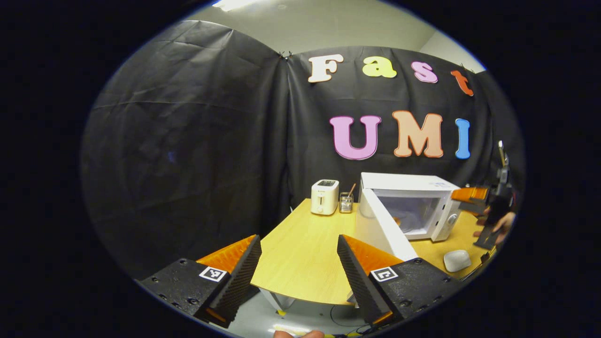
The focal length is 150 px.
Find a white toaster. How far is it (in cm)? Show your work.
Location: (325, 196)
Endpoints: (310, 197), (338, 197)
Size in the image = 338 - 310 = 28 px
Real size ≈ 13.6 cm
Depth = focal length * real size / size in the image = 150 * 13.6 / 28 = 72.9 cm
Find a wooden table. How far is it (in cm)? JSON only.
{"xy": [300, 253], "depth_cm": 44.0}
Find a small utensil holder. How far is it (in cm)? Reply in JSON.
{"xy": [346, 202], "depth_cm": 74.7}
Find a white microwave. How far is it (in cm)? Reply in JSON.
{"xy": [408, 188], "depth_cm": 39.9}
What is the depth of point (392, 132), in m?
0.75
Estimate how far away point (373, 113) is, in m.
0.77
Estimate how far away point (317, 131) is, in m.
0.92
